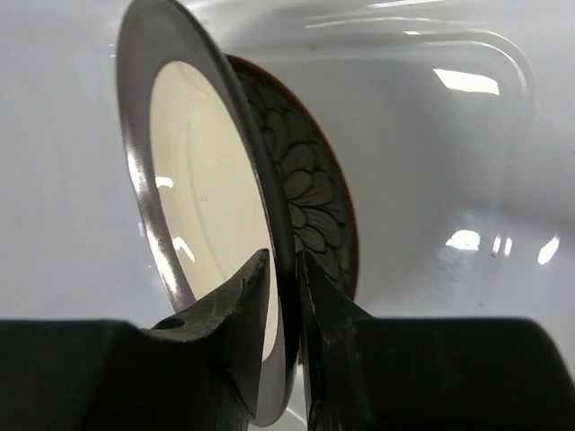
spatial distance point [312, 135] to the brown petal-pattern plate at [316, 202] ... 37 mm
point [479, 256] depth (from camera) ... 168 mm
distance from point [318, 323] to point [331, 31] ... 159 mm
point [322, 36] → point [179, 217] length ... 163 mm
